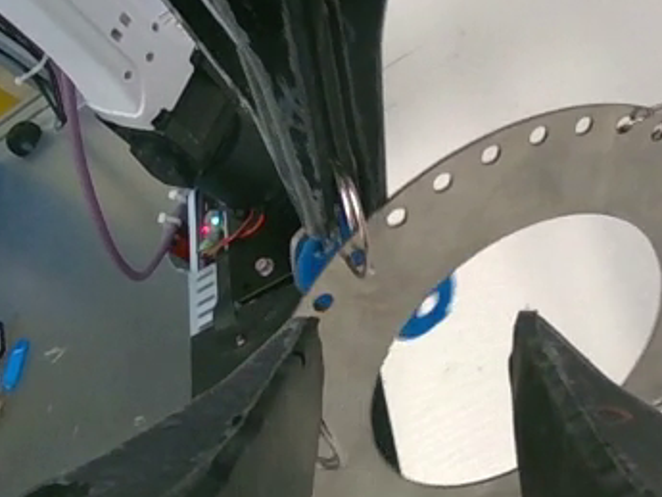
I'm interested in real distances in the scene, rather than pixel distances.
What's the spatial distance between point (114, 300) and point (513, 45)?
387 mm

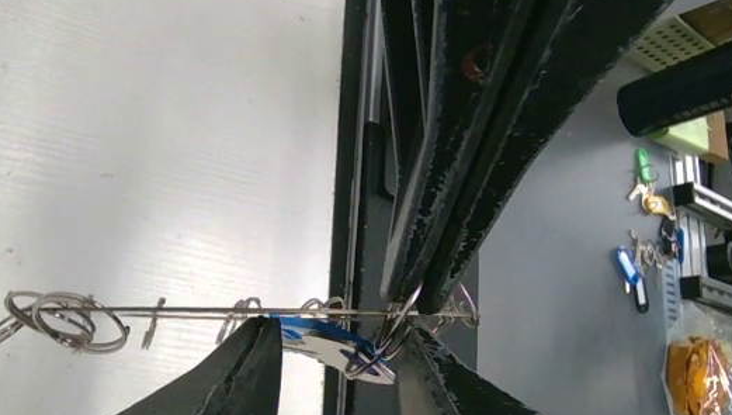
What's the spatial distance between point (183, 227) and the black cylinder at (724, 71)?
616 mm

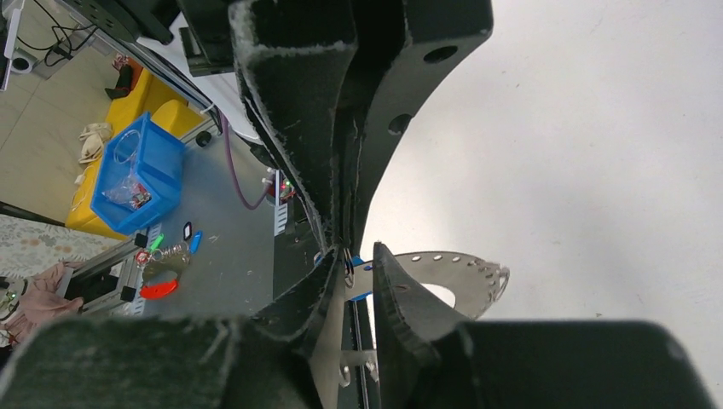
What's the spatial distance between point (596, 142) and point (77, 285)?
1086 mm

